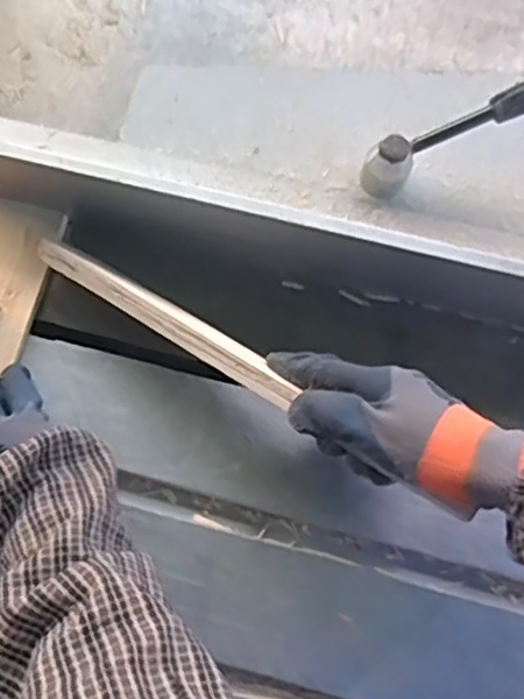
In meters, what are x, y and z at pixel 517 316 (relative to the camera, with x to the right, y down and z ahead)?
(0.186, -0.023, 0.578)

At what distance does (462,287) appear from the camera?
55.1 cm

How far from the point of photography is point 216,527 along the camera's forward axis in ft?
1.73

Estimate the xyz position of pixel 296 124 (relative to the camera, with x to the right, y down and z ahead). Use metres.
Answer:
(0.024, -0.168, 0.579)

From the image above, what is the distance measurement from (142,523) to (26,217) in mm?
256

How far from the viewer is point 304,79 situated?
59.7 cm

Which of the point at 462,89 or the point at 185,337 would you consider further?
the point at 462,89

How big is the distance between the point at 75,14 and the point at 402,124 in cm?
30.6

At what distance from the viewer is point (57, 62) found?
0.64 meters

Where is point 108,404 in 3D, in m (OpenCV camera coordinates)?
(-0.114, 0.042, 0.543)

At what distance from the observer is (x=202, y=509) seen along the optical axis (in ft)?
1.75

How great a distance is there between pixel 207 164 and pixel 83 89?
157 mm

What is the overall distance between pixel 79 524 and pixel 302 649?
184 mm

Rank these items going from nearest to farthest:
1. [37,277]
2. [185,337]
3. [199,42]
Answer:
[185,337]
[37,277]
[199,42]

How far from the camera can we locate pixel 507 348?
0.57 metres

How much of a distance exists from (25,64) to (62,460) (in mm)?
369

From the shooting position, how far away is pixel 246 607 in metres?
0.51

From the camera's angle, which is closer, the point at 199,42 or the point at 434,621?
the point at 434,621

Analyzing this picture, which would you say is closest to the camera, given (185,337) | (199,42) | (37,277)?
(185,337)

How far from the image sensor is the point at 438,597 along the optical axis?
527 mm

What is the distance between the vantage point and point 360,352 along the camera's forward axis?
0.59 metres

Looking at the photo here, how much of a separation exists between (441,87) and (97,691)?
1.619 ft

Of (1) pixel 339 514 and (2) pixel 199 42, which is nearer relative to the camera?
(1) pixel 339 514
